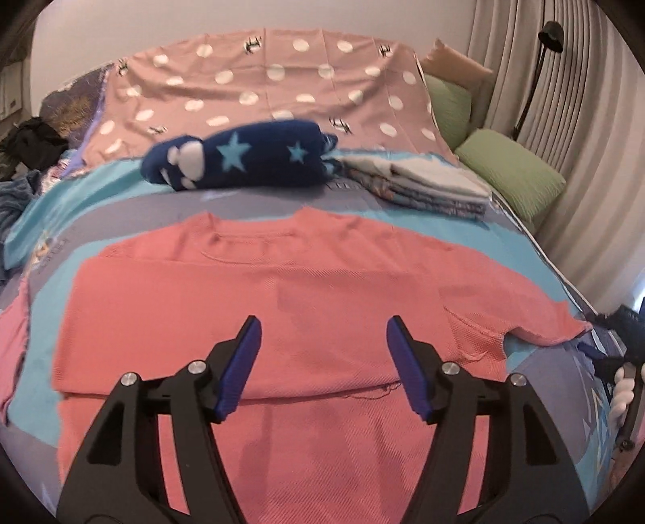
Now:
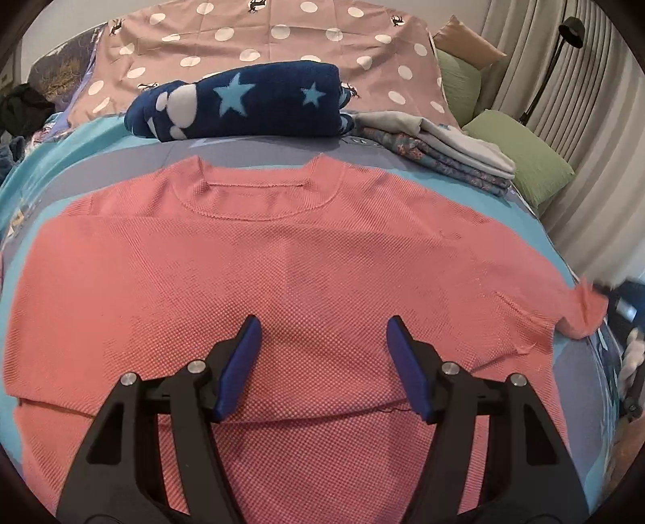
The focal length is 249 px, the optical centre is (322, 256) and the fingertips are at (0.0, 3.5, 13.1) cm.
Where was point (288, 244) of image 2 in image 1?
[279, 280]
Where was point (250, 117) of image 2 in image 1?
[249, 173]
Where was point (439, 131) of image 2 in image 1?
[409, 171]
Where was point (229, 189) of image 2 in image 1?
[234, 239]
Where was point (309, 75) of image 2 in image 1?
[294, 134]
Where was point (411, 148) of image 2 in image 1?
[384, 190]
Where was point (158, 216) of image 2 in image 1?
[181, 261]
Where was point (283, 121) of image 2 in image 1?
[276, 175]
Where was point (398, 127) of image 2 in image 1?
[374, 171]
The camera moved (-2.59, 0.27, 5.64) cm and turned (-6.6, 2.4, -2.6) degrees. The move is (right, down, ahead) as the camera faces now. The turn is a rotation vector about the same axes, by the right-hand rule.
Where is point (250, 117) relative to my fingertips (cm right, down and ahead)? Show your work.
In image 1: (249, 173)
Lens distortion: too large to triangulate
Estimated depth ≈ 24.4 cm
Right of the camera ≈ -8.2 cm
Down from the camera ≈ -15.9 cm
Offset = (right, down, depth) - fingertips = (-8.2, -15.9, 24.4) - (0.0, 3.5, 13.1) = (-8.2, -19.4, 11.3) cm
Is that point where the fingertips would close? no
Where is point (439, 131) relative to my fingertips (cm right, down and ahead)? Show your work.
In image 1: (409, 171)
Lens distortion: too large to triangulate
Estimated depth ≈ 24.5 cm
Right of the camera ≈ 13.9 cm
Down from the camera ≈ -14.8 cm
Offset = (right, down, depth) - fingertips = (13.9, -14.8, 24.5) - (0.0, 3.5, 13.1) = (13.9, -18.3, 11.4) cm
Is that point where the fingertips would close? no
